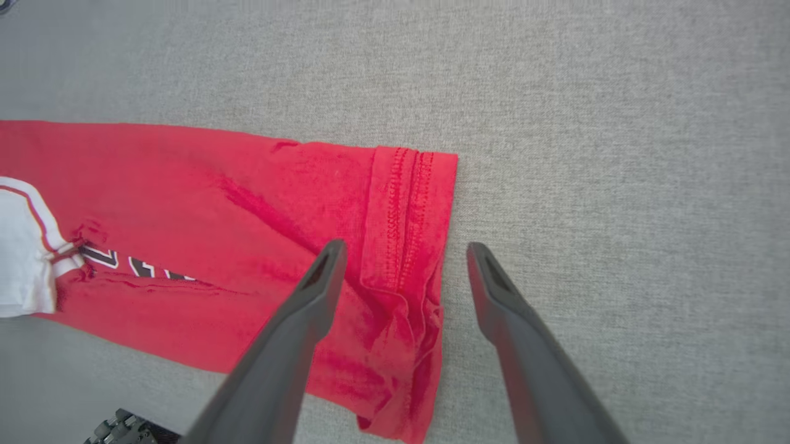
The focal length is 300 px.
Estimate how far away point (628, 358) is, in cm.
12.8
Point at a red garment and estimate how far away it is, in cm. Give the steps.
Location: (218, 204)
Edges: (208, 369), (231, 132)
Size in the image = √((231 - 208)² + (369 - 132)²) = 238 px
True size ≈ 14.7 cm
Depth = focal length × true size / size in the image = 300 × 14.7 / 238 = 18.5 cm
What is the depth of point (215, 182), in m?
0.186
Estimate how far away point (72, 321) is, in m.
0.219
